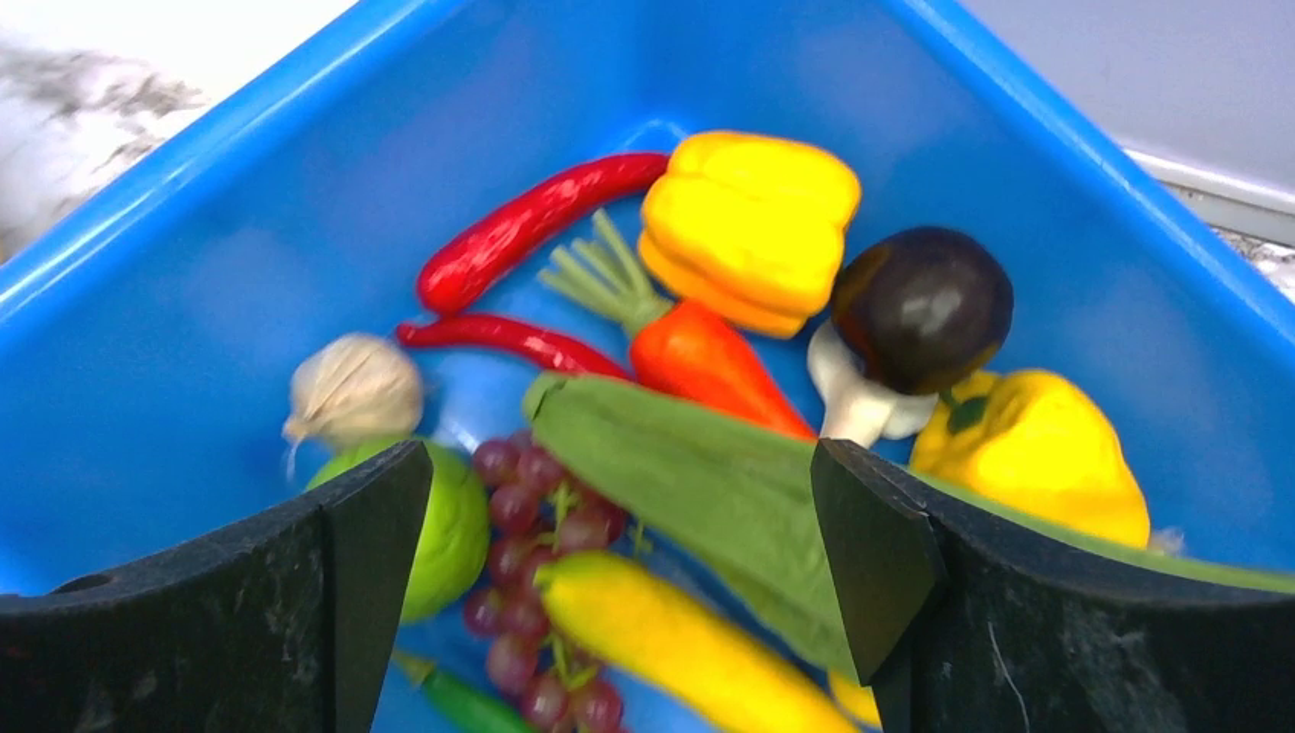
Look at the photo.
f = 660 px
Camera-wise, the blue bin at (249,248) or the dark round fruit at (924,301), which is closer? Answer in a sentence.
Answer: For the blue bin at (249,248) versus the dark round fruit at (924,301), closer to the camera is the blue bin.
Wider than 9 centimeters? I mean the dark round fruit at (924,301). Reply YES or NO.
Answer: NO
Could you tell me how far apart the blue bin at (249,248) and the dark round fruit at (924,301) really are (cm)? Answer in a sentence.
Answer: Measured point to point, the blue bin at (249,248) and the dark round fruit at (924,301) are 22.1 centimeters apart.
